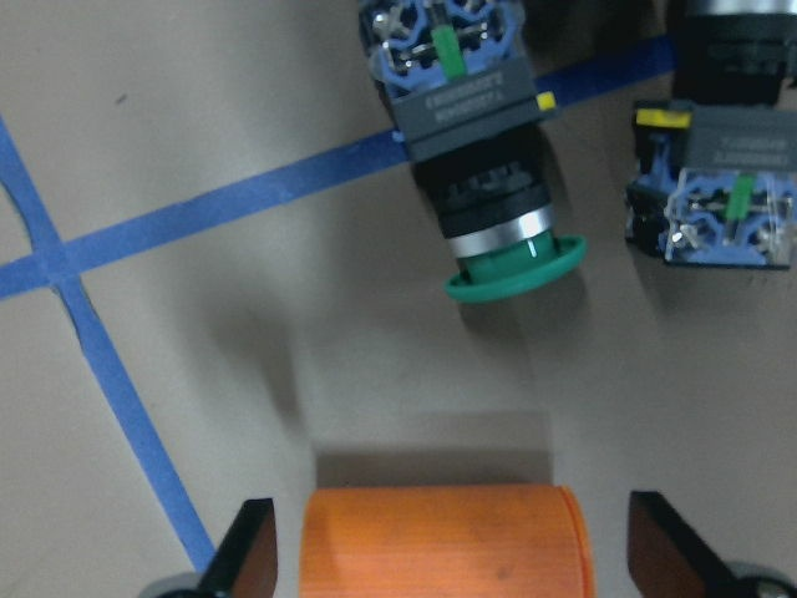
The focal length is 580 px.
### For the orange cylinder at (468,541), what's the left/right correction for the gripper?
Right: 0.6 centimetres

